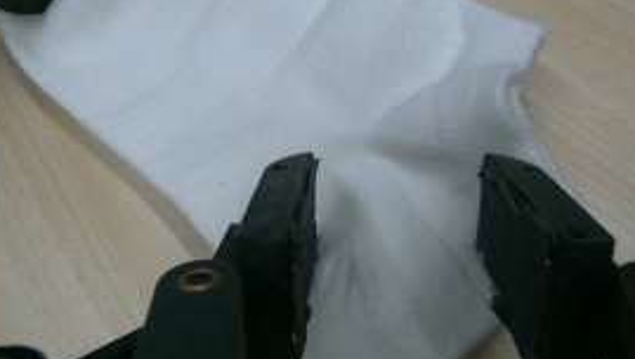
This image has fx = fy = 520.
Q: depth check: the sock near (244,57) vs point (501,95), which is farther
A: sock near (244,57)
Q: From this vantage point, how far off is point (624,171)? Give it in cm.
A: 11.5
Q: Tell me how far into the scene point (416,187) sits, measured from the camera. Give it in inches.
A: 3.9
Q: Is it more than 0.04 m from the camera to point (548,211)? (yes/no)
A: yes
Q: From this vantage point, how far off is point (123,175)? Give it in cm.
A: 12.9
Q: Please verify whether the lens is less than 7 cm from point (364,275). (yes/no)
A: no
